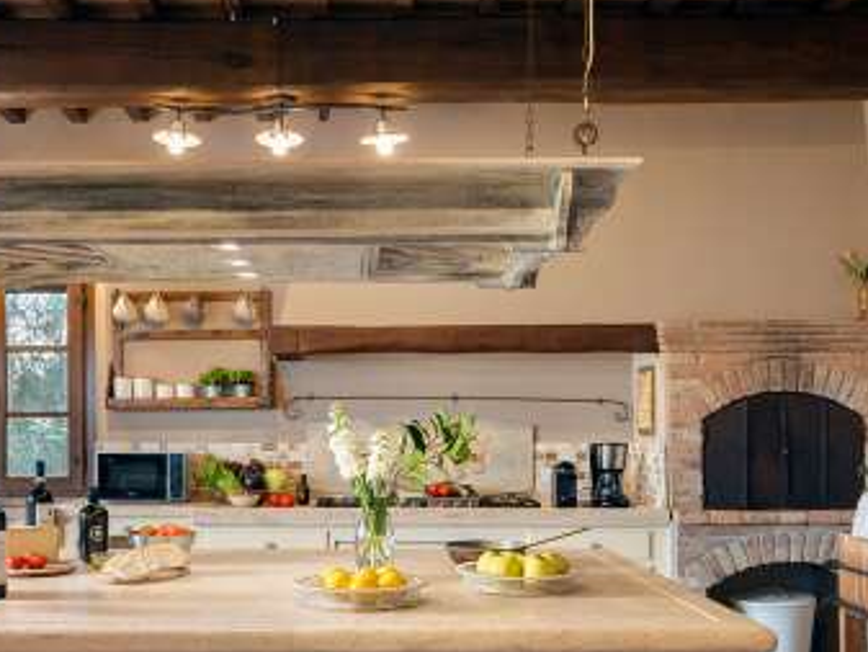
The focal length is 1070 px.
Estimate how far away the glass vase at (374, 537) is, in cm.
304.1
